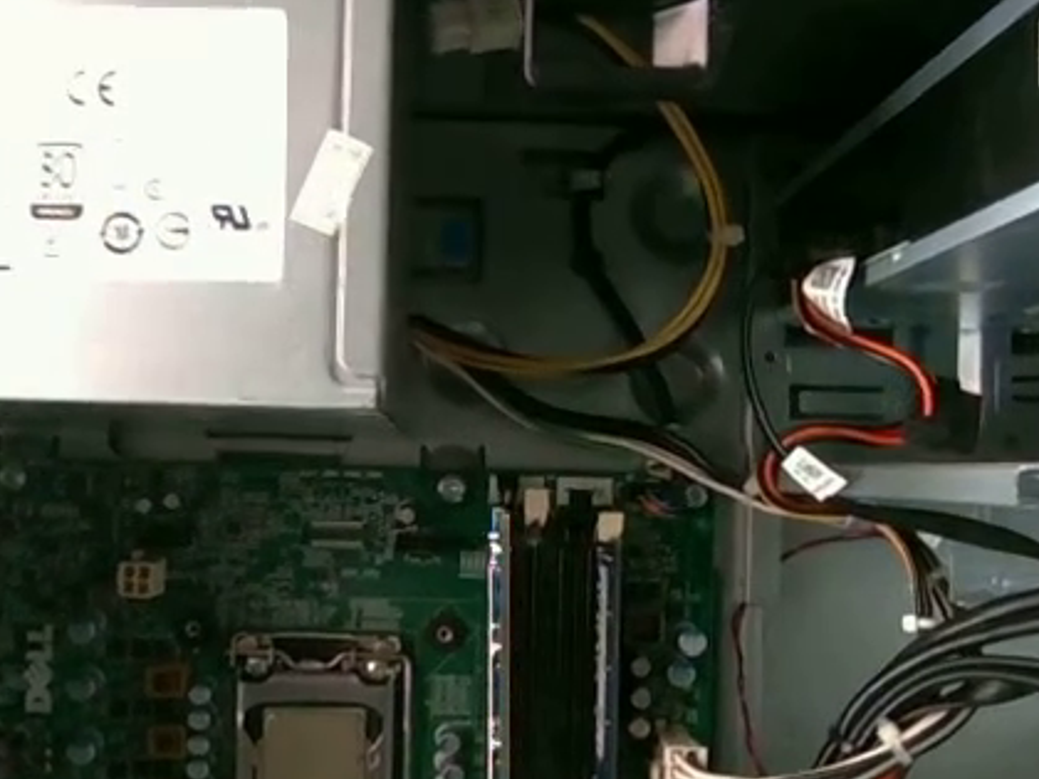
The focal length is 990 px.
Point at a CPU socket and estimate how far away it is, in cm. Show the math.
Position in the image: (322, 750)
Edge pixels: (238, 746), (401, 746)
Size in the image = 401 - 238 = 163 px
True size: about 4.8 cm
Depth = focal length * true size / size in the image = 990 * 4.8 / 163 = 29.2 cm
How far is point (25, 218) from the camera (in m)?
0.15
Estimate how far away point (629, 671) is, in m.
0.28
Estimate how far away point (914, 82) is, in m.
0.21
